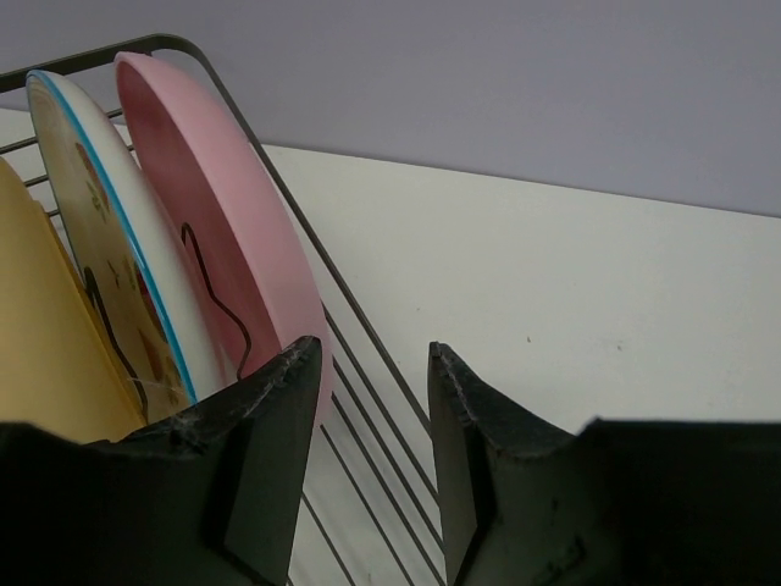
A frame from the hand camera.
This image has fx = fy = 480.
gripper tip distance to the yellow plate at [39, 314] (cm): 10.5
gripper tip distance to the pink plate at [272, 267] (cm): 5.1
